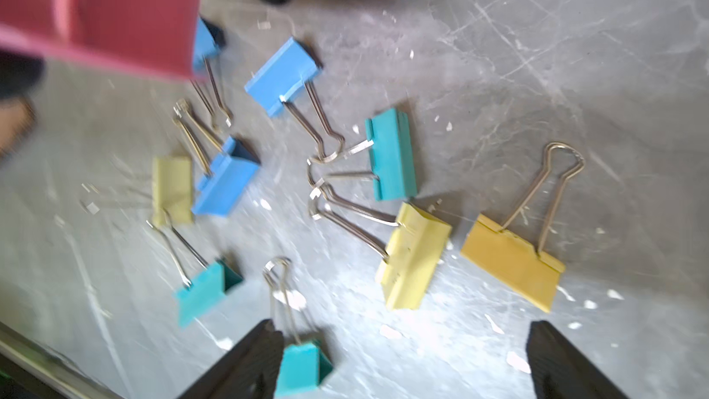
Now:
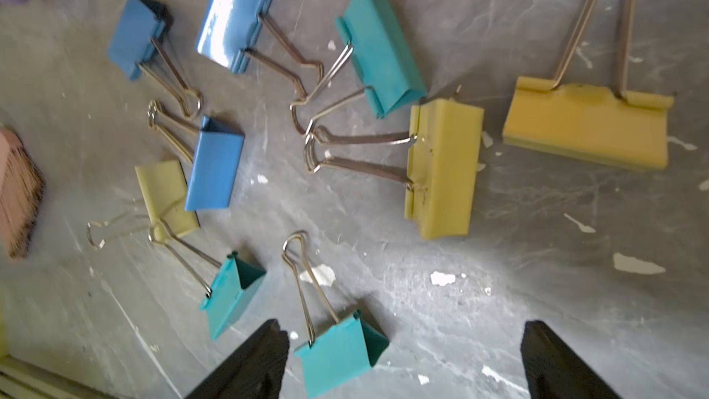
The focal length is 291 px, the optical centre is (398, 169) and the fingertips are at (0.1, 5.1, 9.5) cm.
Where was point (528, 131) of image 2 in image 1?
[476, 254]
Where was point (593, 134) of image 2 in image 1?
[514, 273]
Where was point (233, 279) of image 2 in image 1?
[216, 281]
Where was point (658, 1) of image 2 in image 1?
[574, 201]
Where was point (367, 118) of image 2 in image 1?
[367, 193]
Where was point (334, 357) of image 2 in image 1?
[288, 372]
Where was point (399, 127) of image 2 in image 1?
[390, 210]
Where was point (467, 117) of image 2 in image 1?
[440, 230]
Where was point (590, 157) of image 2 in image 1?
[509, 285]
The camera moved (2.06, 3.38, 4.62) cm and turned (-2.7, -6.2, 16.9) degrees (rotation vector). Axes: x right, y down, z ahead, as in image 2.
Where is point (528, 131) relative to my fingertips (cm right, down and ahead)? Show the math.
Same point in image 1: (476, 254)
Lens distortion: small, but non-square pixels can throw off triangulation
Depth by eye ≈ 10.9 cm
Right of the camera = (x − centre x) × depth ÷ focal length = (528 − 398) × 10.9 ÷ 291 = 4.9 cm
Down from the camera = (y − centre y) × depth ÷ focal length = (131 − 169) × 10.9 ÷ 291 = -1.4 cm
From the fingertips = (right, down, depth) − fingertips = (4.9, -1.4, 10.9) − (0.1, 5.1, 9.5) = (4.8, -6.5, 1.4) cm
Would the fingertips close on that exact spot? no
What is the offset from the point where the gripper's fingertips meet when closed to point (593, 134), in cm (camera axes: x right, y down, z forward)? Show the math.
Same point in image 1: (514, 273)
Lens distortion: small, but non-square pixels can throw off triangulation
Depth by eye ≈ 10.3 cm
Right of the camera = (x − centre x) × depth ÷ focal length = (593 − 398) × 10.3 ÷ 291 = 6.9 cm
Down from the camera = (y − centre y) × depth ÷ focal length = (134 − 169) × 10.3 ÷ 291 = -1.2 cm
From the fingertips = (right, down, depth) − fingertips = (6.9, -1.2, 10.3) − (0.1, 5.1, 9.5) = (6.8, -6.3, 0.8) cm
Would the fingertips close on that exact spot? no
